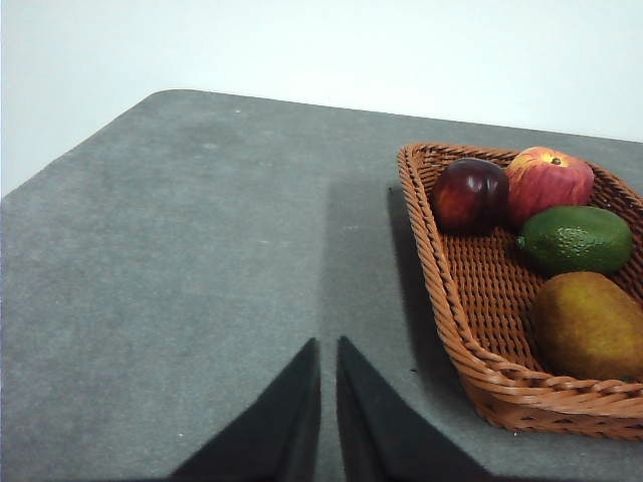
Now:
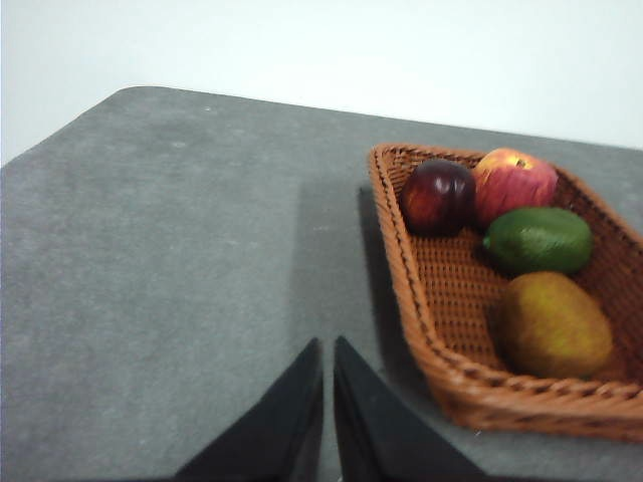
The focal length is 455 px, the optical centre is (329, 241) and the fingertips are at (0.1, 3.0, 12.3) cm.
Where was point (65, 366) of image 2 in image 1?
[106, 360]
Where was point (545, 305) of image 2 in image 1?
[584, 305]
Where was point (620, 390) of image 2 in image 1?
out of view
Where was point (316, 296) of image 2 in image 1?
[347, 295]
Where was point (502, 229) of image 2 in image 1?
[537, 228]
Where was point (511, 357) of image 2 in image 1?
[550, 358]
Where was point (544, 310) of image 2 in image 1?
[583, 310]
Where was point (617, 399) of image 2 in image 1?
out of view
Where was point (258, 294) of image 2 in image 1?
[290, 292]
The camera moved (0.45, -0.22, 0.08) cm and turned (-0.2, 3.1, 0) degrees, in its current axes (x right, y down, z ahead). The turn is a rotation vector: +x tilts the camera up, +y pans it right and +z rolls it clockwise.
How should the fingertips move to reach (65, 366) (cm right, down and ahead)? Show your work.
In image 1: (106, 360)
Lens distortion: small, but there's too little parallax to triangulate reliably
Estimated depth ≈ 25.0 cm
Right of the camera ≈ -14.3 cm
Down from the camera ≈ 6.8 cm
From the fingertips = (right, down, depth) - fingertips = (-14.3, 6.8, 25.0) - (0.1, 3.0, 12.3) = (-14.4, 3.8, 12.7) cm
Would closing now pinch that exact spot? no
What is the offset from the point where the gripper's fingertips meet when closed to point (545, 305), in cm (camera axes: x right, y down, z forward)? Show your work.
In image 1: (584, 305)
Lens distortion: small
Without the rotation = (584, 305) rotated by (0.2, -3.1, 0) degrees = (552, 302)
Disparity in x = 552 - 545 = 7 px, too small to triangulate
Estimated depth ≈ 26.3 cm
Right of the camera = (x - centre x) * depth / focal length = (545 - 329) * 26.3 / 455 = 12.5 cm
Down from the camera = (y - centre y) * depth / focal length = (305 - 241) * 26.3 / 455 = 3.7 cm
From the fingertips = (right, down, depth) - fingertips = (12.5, 3.7, 26.3) - (0.1, 3.0, 12.3) = (12.4, 0.7, 14.0) cm
Would closing now pinch that exact spot? no
